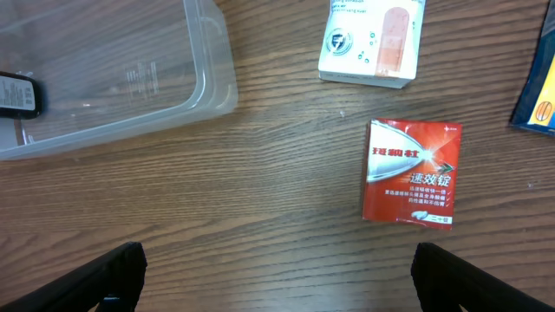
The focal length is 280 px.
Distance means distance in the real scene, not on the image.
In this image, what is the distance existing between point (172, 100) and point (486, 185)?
319 millimetres

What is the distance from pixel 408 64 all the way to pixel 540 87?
0.318 ft

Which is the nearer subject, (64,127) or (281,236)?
(281,236)

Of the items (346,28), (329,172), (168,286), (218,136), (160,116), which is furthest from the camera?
(168,286)

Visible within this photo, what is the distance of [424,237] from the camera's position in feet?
0.843

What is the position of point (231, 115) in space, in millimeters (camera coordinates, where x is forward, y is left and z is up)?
(296, 45, 41)

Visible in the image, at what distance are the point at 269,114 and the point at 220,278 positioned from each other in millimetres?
185

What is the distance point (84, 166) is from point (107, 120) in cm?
6.6

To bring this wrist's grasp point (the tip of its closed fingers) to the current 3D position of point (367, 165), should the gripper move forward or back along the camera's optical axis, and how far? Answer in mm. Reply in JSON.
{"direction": "forward", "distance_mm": 146}

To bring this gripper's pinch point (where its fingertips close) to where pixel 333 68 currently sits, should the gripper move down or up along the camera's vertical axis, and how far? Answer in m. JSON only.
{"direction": "up", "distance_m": 0.107}

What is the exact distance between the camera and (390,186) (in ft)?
0.768

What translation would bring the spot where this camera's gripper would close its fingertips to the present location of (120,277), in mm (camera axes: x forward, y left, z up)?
(-14, 45, -1)

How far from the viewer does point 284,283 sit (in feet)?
0.949

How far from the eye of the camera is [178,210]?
0.315 meters

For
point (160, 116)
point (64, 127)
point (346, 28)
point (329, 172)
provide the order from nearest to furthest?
point (160, 116) → point (346, 28) → point (329, 172) → point (64, 127)

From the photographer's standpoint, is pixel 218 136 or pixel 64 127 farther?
pixel 64 127

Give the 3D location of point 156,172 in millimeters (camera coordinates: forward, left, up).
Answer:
(319, 135, -20)

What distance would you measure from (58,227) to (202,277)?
0.205 meters

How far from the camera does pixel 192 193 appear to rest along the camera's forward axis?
31.0cm

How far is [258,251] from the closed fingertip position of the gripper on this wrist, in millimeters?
211

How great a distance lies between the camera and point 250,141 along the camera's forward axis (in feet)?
0.959

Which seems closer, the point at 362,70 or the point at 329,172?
the point at 362,70

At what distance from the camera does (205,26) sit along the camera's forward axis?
0.216 m

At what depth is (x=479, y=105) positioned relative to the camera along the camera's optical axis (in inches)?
9.58

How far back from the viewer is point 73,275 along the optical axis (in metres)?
0.069

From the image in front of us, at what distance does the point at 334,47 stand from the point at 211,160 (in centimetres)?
16.7

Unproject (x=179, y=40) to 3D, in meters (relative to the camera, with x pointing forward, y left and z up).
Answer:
(0.306, 0.105, 0.125)
